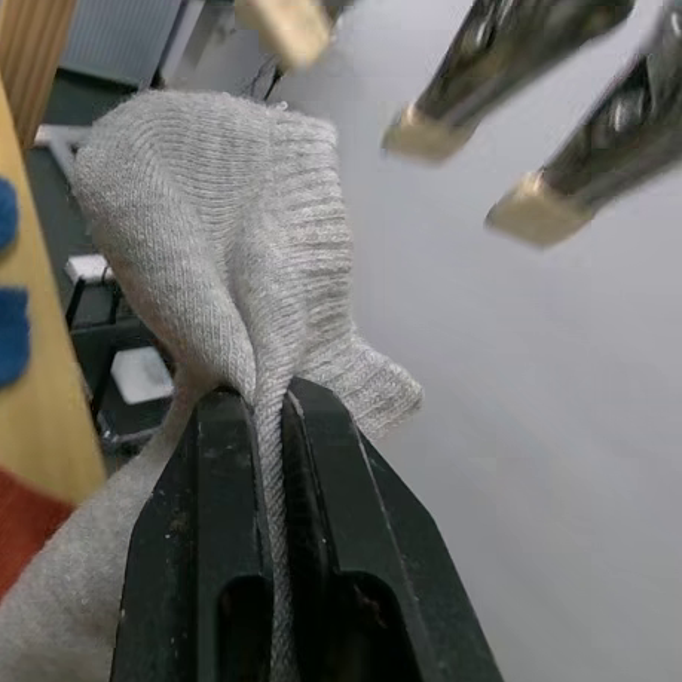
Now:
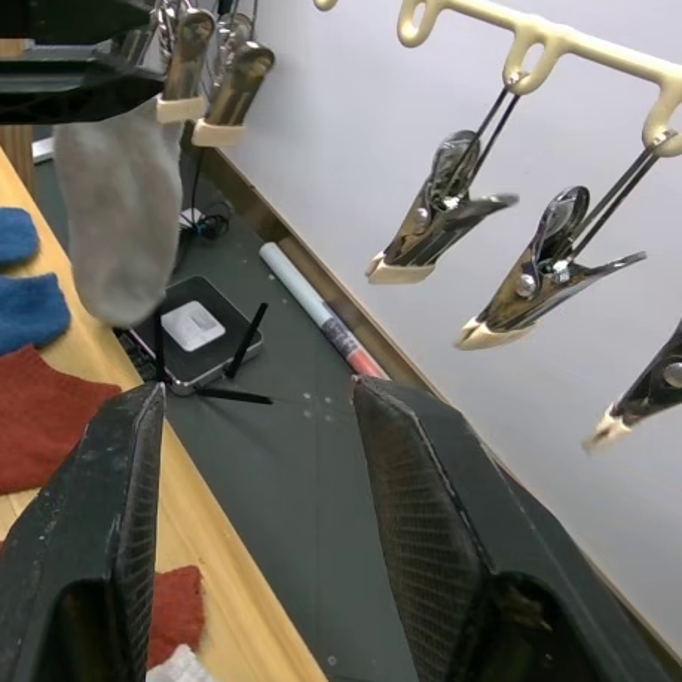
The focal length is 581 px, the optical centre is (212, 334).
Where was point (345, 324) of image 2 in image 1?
hidden
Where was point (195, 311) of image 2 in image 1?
[150, 359]
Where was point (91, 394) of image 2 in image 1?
[29, 508]
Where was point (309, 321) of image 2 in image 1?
hidden
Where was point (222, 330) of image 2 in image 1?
[172, 391]
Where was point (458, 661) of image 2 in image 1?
on the gripper
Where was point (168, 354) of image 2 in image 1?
[106, 400]
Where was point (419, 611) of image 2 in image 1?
on the gripper
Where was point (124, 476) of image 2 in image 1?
on the gripper
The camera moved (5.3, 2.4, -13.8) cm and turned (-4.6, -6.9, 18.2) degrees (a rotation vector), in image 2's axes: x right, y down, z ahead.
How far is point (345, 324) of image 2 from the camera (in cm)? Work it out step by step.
In image 1: hidden, so can't triangulate
Depth ≈ 125.7 cm
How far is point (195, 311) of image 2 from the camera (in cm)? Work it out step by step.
In image 1: (150, 359)
Lens distortion: small
Without the rotation = (150, 359) rotated by (4.6, 6.9, -18.2) degrees = (223, 320)
Disparity in x = 223 - 195 = 28 px
Pixels from centre = 223 - 212 = 11 px
Depth = (focal length × move right - pixels from centre × move ahead) / disparity = (581 × 5.3 - 11 × (-13.8)) / 28 = (3079.3 - (-151.8)) / 28 = 3231.1 / 28 = 115.4 cm
